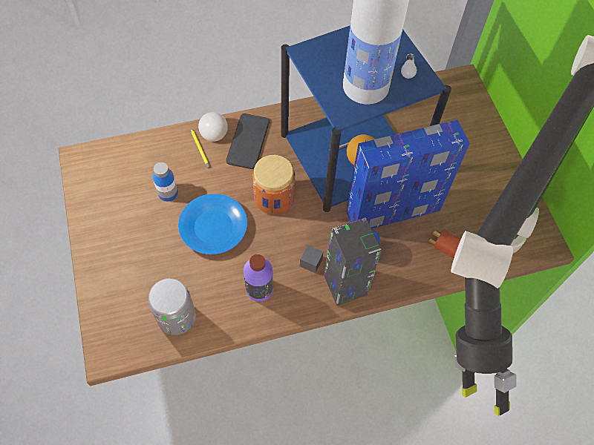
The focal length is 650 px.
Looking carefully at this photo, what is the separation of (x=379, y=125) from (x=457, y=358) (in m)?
0.698

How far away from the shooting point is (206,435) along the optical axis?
2.113 meters

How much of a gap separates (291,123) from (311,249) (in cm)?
35.5

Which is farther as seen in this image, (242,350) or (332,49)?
(242,350)

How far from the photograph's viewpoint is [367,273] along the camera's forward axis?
123.5 cm

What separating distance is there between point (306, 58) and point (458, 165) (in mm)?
365

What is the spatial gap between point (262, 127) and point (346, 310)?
0.486 meters

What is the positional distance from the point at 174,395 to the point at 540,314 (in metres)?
1.312

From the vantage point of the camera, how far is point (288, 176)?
4.418 ft

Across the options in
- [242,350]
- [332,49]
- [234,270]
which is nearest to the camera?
[332,49]

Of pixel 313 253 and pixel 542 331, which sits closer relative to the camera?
pixel 313 253

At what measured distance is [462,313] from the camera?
2.116m

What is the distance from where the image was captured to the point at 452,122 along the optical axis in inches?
48.82

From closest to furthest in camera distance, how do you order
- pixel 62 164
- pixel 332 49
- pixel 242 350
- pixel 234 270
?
1. pixel 332 49
2. pixel 234 270
3. pixel 62 164
4. pixel 242 350

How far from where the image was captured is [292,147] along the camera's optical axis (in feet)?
4.972

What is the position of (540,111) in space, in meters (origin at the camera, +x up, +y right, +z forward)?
(0.238, 0.523, 1.398)

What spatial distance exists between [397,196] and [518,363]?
3.967ft

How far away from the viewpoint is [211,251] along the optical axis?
4.489 ft

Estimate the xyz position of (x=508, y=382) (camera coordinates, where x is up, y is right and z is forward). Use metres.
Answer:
(-0.238, 0.314, 0.970)

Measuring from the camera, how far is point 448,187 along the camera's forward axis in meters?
1.355

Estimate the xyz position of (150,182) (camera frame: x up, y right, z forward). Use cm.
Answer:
(8.9, -32.9, 146.5)

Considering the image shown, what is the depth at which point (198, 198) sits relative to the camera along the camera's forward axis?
1.427 m

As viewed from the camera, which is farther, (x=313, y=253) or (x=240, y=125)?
(x=240, y=125)
